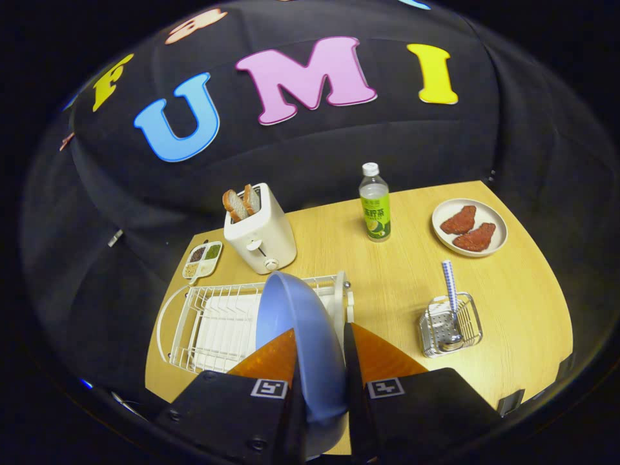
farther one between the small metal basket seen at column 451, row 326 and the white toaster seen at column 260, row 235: The white toaster.
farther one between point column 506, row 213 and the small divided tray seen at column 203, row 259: The small divided tray seen at column 203, row 259.
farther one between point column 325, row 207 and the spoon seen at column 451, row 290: Point column 325, row 207.
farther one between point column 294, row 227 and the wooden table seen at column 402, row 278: Point column 294, row 227.
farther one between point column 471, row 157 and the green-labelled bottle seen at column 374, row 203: Point column 471, row 157.
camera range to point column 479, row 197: 0.469 m.
